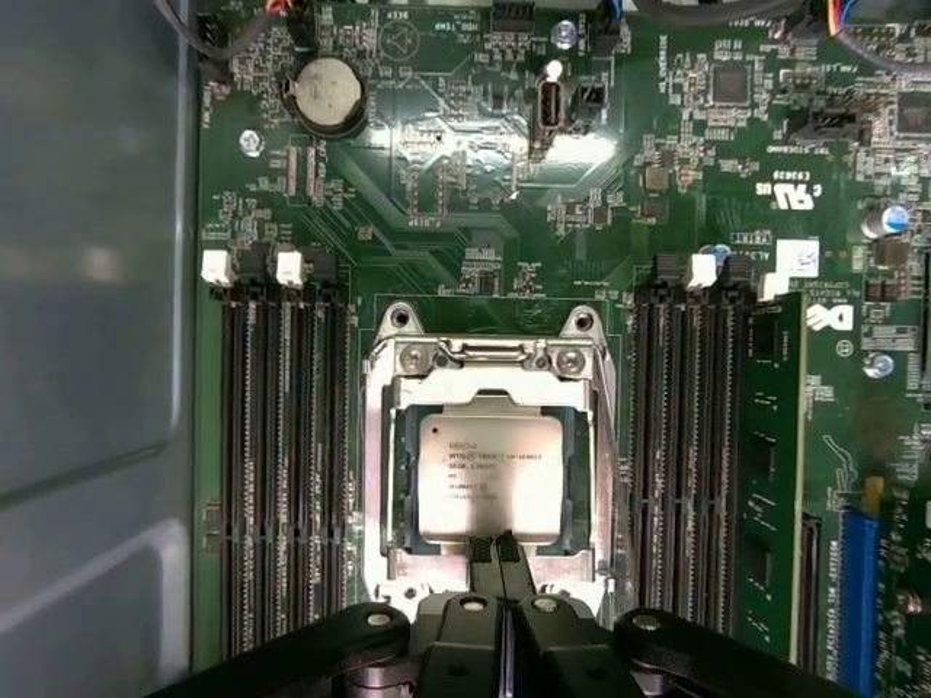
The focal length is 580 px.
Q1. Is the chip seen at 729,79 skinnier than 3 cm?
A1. yes

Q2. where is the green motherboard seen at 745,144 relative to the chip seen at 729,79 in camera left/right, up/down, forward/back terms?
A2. 0.5 cm right; 2.0 cm down; 0.0 cm forward

